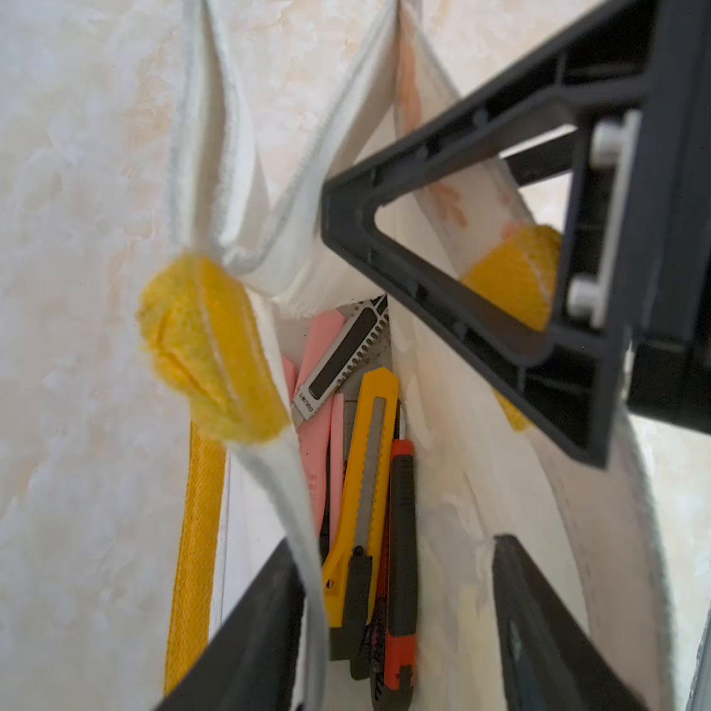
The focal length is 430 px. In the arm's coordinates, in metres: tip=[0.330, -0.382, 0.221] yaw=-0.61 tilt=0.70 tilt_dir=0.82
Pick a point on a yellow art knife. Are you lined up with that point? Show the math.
Yellow art knife: at (369, 470)
Spot straight below the gripper: (369, 475)
Error right in the image: about 0.000 m
Error up in the image: about 0.003 m
Image right, in the arm's axes = (cos(yaw), sin(yaw)) = (cos(-0.61), sin(-0.61)) = (0.820, -0.573)
Image up, in the arm's axes = (-sin(yaw), cos(yaw)) = (0.573, 0.820)
Move = error right * image right + error up * image up = 0.000 * (0.820, -0.573) + 0.003 * (0.573, 0.820) = (0.002, 0.002) m
New position = tip + move = (0.330, -0.382) + (0.002, 0.002) = (0.332, -0.380) m
Length of the move = sqrt(0.002^2 + 0.002^2) = 0.003 m
Lined up (within 0.02 m)? 0.003 < 0.02, so yes
